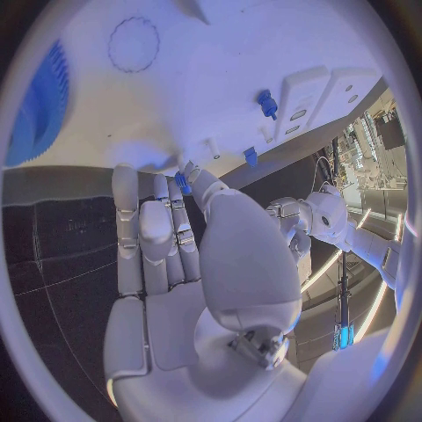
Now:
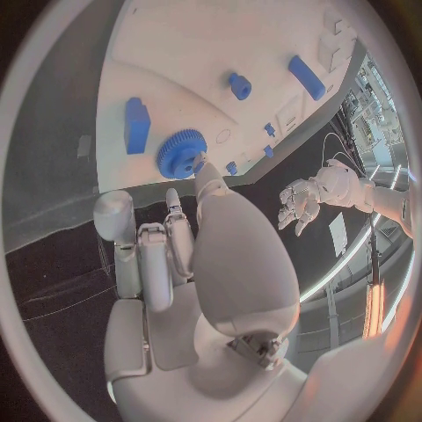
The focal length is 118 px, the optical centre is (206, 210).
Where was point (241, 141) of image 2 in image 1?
[202, 101]
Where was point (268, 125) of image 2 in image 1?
[267, 94]
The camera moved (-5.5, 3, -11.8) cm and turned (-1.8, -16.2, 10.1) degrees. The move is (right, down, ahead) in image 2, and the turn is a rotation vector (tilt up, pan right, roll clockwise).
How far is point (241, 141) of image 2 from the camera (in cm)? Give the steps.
In image 1: (202, 101)
Lens distortion: too large to triangulate
Estimated depth ≈ 19.1 cm
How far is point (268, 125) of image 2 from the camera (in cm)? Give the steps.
In image 1: (267, 94)
Lens distortion: too large to triangulate
Estimated depth ≈ 17.7 cm
